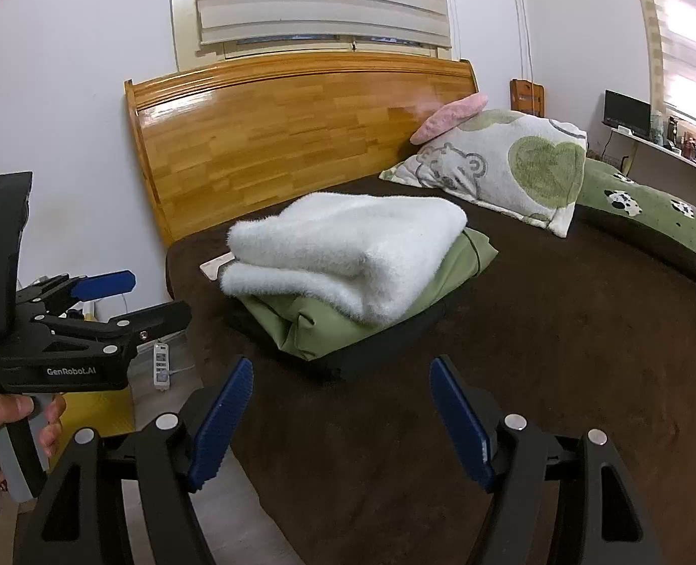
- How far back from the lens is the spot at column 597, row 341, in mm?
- 373 millimetres
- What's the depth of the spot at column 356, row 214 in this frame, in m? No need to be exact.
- 0.37 metres
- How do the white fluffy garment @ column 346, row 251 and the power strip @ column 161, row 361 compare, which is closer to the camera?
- The white fluffy garment
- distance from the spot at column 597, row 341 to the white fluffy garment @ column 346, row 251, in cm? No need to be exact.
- 44 centimetres
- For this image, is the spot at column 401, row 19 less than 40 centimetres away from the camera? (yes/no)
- No
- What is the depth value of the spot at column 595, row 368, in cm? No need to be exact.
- 33 centimetres
